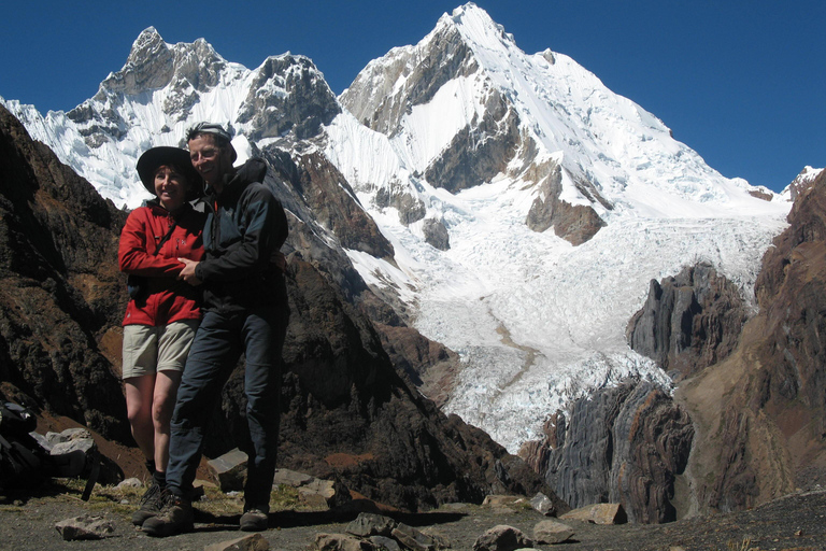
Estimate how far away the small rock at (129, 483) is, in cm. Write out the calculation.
Edges: (117, 485), (142, 484)
Physical size: about 23.4 cm
Apparent size = sqrt((142 - 117)^2 + (485 - 484)^2) = 25 px
Focal length: about 750 px
Distance from the camera = focal length * physical size / apparent size = 750 * 23.4 / 25 = 702.0 cm
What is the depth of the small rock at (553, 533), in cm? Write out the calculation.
Edges: (532, 532), (574, 532)
Physical size: about 31.6 cm
Apparent size = 574 - 532 = 42 px
Distance from the camera = focal length * physical size / apparent size = 750 * 31.6 / 42 = 564.3 cm
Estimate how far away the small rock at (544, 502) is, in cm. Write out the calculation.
Edges: (533, 496), (554, 515)
Physical size: about 34.3 cm
Apparent size = sqrt((554 - 533)^2 + (515 - 496)^2) = 28 px
Distance from the camera = focal length * physical size / apparent size = 750 * 34.3 / 28 = 918.7 cm
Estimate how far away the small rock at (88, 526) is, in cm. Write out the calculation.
Edges: (55, 529), (113, 526)
Physical size: about 36.4 cm
Apparent size = sqrt((113 - 55)^2 + (529 - 526)^2) = 58 px
Distance from the camera = focal length * physical size / apparent size = 750 * 36.4 / 58 = 470.7 cm
